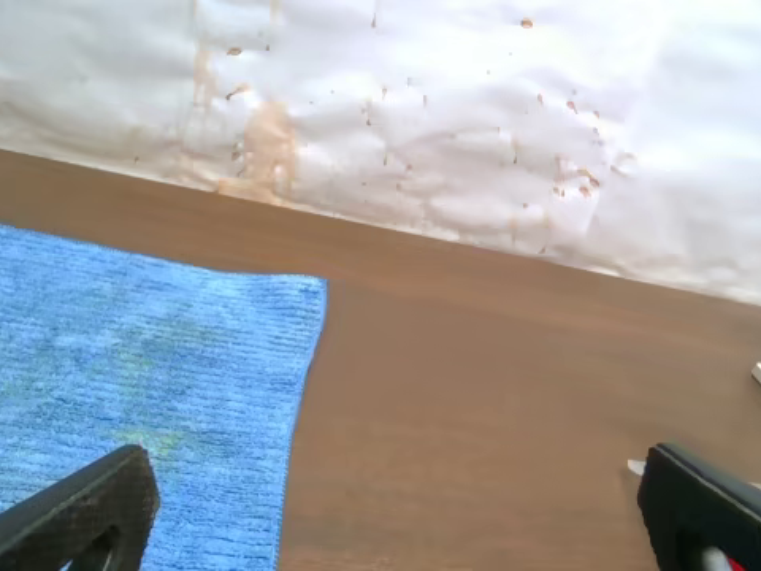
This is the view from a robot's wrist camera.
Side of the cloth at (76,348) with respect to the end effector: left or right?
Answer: left
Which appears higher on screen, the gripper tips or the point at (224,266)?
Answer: the point at (224,266)
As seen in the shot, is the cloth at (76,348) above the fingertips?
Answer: yes
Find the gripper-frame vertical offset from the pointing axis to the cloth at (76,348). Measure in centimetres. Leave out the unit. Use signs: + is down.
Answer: 11.2
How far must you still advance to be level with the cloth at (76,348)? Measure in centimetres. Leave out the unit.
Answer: 19.9
